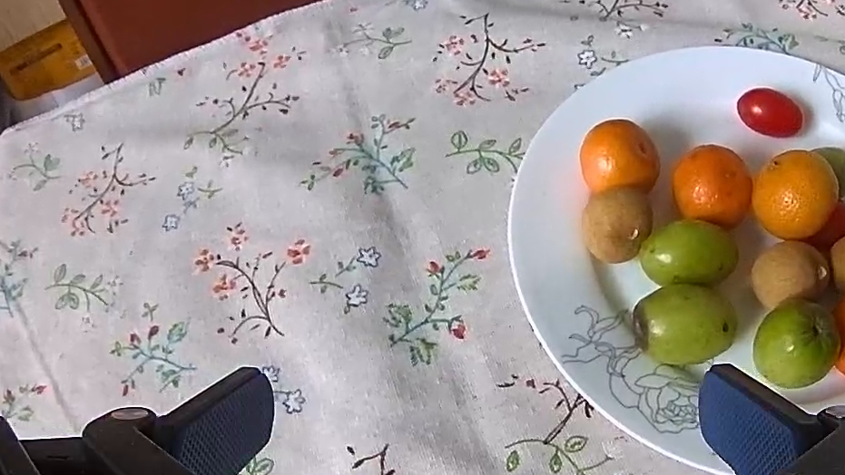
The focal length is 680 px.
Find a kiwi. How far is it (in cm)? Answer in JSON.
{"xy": [614, 216], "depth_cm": 23.9}
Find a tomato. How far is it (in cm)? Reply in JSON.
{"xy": [766, 110], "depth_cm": 27.8}
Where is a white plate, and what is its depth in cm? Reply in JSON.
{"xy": [579, 302], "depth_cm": 24.0}
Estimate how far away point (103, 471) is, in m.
0.08
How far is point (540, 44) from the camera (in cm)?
32.5
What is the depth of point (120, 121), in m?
0.33
